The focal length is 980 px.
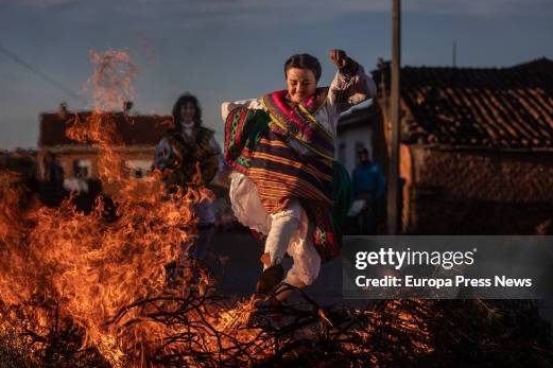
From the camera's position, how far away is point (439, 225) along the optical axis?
21.8m

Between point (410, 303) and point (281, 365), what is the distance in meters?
0.94

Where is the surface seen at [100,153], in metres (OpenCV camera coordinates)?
(-1.20, -0.21, 6.70)

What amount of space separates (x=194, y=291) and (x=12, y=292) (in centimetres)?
105

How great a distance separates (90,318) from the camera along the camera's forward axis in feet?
17.1

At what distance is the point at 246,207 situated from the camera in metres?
7.34

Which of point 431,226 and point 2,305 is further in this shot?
point 431,226

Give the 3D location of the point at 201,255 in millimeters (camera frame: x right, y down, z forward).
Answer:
(-779, 735, 10108)

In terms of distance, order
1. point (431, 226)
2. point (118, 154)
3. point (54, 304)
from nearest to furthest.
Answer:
point (54, 304) < point (118, 154) < point (431, 226)

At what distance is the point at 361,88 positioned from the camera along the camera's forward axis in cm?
688

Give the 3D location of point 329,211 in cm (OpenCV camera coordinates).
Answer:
(39, 20, 710)

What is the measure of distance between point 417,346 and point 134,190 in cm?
206

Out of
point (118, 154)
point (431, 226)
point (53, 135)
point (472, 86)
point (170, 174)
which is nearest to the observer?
point (118, 154)

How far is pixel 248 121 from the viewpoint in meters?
7.18

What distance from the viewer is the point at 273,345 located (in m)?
5.33

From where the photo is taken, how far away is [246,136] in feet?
23.5

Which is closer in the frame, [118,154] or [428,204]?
[118,154]

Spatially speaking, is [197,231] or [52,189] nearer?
[197,231]

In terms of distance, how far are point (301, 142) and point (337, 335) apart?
1.96 meters

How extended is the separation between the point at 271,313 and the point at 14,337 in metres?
1.42

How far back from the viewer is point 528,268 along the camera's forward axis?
1327cm

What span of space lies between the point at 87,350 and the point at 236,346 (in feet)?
2.59

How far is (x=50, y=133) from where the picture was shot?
36.6m
